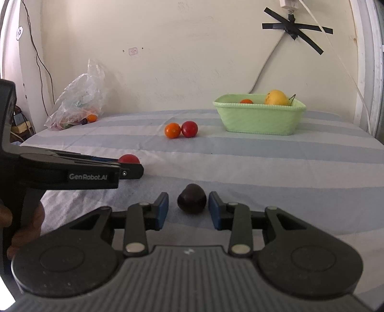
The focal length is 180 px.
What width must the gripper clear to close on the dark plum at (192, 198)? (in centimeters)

roughly 2.4 cm

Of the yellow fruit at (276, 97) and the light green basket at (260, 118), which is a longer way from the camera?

the yellow fruit

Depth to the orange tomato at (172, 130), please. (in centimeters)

roughly 30.2 cm

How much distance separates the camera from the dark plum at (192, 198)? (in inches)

roughly 5.6 in

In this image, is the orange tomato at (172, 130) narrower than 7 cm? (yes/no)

yes

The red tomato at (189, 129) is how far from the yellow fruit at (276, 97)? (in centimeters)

roughly 20.2 cm

